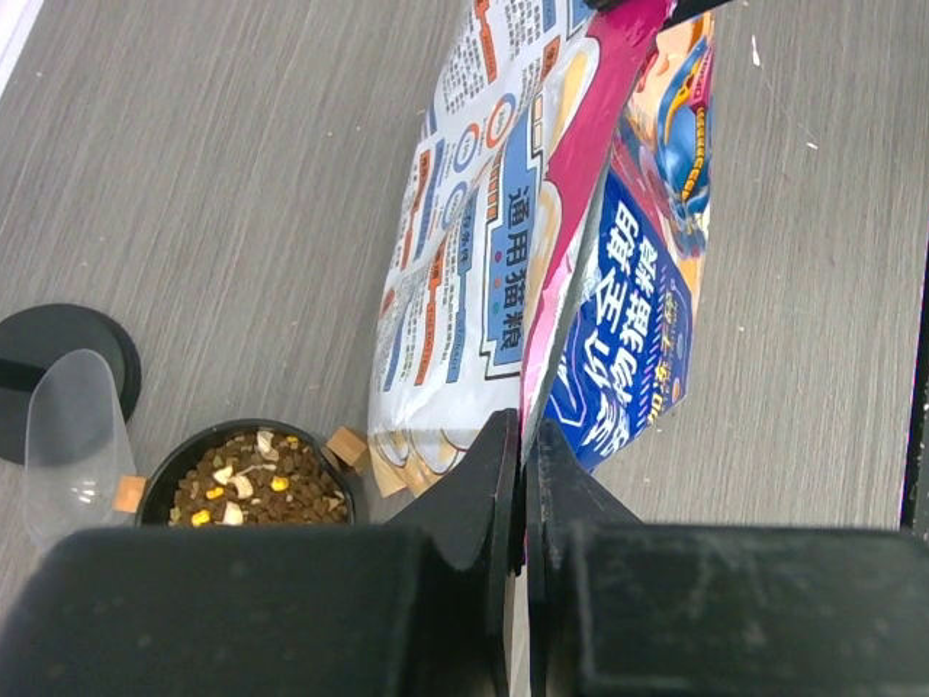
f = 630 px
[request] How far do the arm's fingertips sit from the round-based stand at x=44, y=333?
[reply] about 421 mm
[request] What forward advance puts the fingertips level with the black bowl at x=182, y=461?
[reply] about 109 mm
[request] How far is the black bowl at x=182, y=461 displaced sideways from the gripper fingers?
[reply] 206 mm left
